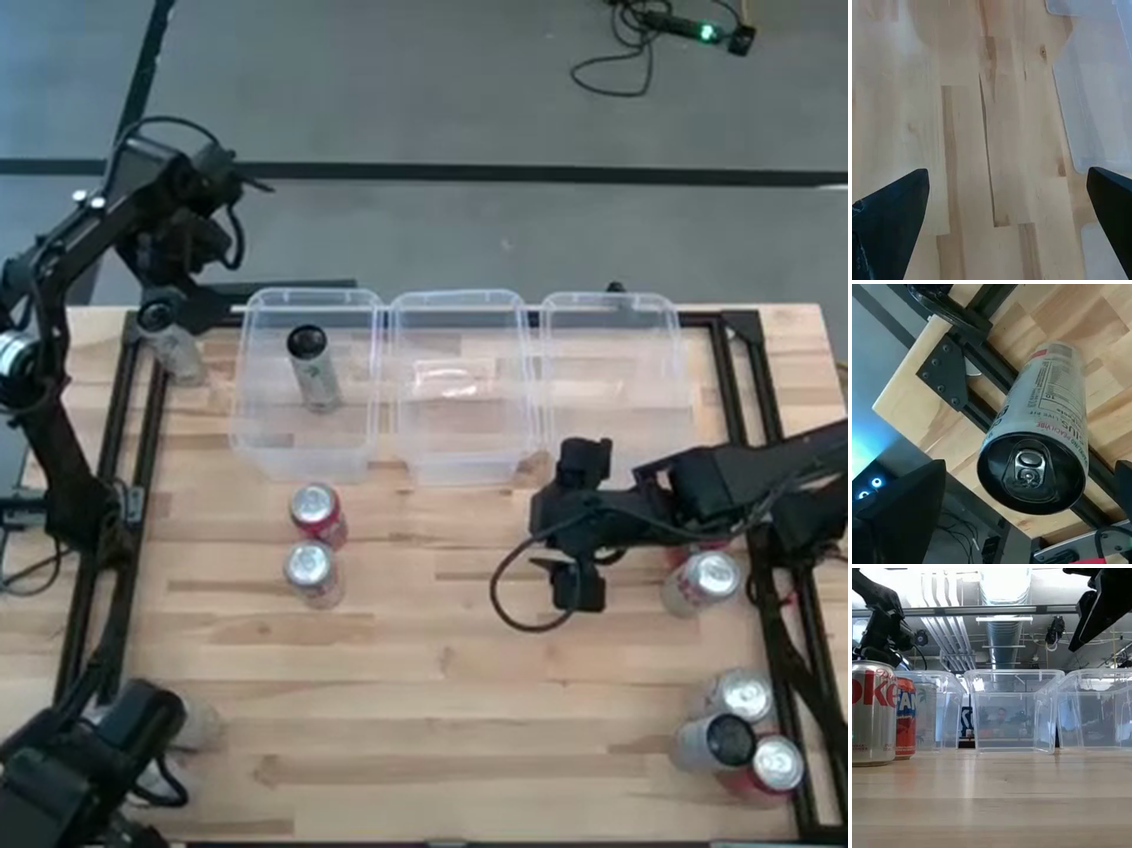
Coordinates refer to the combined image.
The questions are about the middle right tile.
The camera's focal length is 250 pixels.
As shown by the wrist cam, the gripper reaches the silver can located at x=1042, y=431 in aim by moving up.
